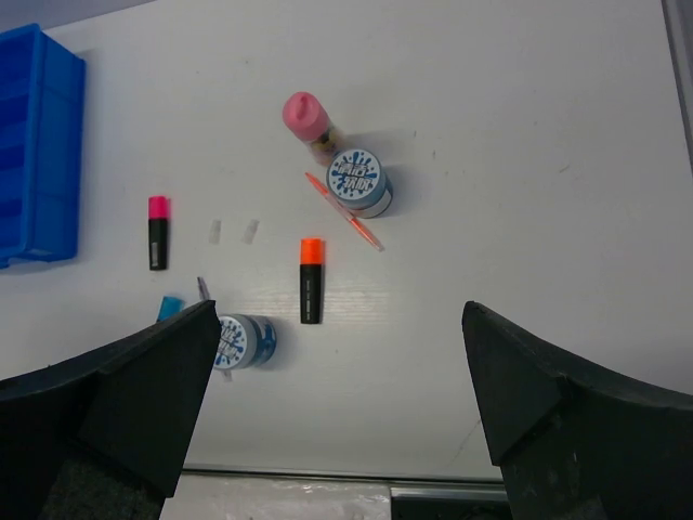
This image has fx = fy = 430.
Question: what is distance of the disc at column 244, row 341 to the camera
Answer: 47.0cm

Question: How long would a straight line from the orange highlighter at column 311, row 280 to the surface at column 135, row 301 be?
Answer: 27.0cm

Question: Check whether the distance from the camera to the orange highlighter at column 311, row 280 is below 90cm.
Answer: yes

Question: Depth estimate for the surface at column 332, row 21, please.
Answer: 58.7cm

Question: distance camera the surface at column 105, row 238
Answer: 62.7cm

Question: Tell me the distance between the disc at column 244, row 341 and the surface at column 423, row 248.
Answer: 23.2cm

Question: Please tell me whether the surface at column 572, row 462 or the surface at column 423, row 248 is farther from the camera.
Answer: the surface at column 423, row 248

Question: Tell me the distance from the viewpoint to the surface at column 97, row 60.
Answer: 68.7cm

